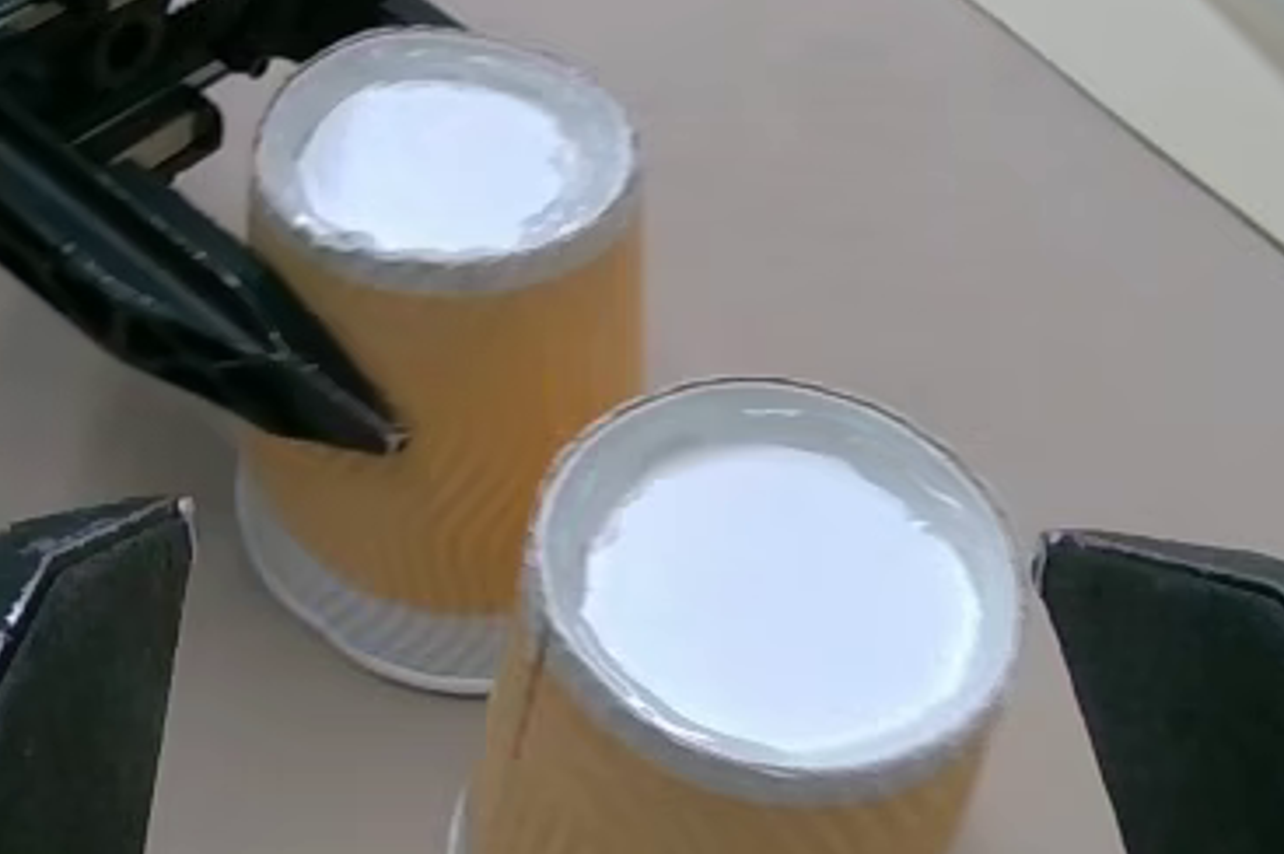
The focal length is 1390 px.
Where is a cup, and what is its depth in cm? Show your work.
Position in the image: (771, 586)
Edge pixels: (495, 690), (961, 817)
Size in the image = √((961 − 495)² + (817 − 690)²) = 483 px
Actual size ≈ 5.6 cm
Depth = focal length × actual size / size in the image = 1390 × 5.6 / 483 = 16.1 cm
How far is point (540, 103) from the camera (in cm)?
20.6
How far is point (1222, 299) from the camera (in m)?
0.306
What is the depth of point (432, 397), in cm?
19.5
